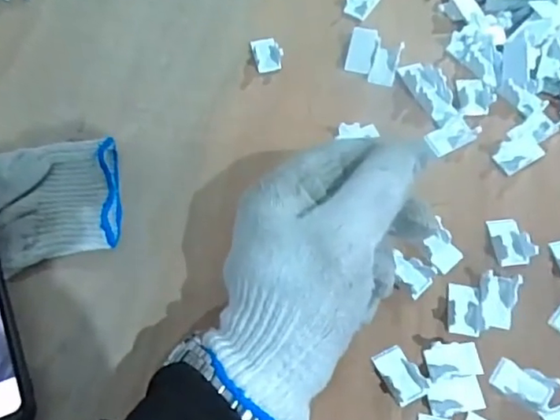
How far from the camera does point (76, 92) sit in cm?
39.9

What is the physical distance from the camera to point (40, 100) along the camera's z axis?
1.292 feet

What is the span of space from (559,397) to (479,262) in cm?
8.4

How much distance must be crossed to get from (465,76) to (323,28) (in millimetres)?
108

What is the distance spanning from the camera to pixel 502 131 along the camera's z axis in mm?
392

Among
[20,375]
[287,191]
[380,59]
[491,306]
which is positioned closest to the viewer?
[287,191]

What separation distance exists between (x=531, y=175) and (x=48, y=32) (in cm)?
36.0

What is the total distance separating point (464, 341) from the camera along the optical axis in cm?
32.7

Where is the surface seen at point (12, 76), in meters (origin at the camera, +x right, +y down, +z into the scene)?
(-0.196, -0.098, 0.403)

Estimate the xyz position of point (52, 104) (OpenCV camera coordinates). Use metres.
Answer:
(-0.162, -0.075, 0.393)

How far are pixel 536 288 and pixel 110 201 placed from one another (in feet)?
0.853

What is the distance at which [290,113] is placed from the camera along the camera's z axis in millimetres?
393

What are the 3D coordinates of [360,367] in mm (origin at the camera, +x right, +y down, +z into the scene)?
(45, 89, 321)

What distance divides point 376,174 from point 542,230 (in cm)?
15.5

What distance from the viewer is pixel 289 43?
1.380ft

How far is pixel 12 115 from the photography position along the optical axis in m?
0.388

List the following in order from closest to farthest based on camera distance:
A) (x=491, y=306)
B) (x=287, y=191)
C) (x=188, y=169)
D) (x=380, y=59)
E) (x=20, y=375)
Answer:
(x=287, y=191) → (x=20, y=375) → (x=491, y=306) → (x=188, y=169) → (x=380, y=59)

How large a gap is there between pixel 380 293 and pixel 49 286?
19.5cm

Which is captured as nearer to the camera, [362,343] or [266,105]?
[362,343]

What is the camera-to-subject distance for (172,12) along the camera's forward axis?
43.1 cm

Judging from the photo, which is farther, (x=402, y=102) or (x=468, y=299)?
(x=402, y=102)

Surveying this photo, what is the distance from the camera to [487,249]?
0.354 meters
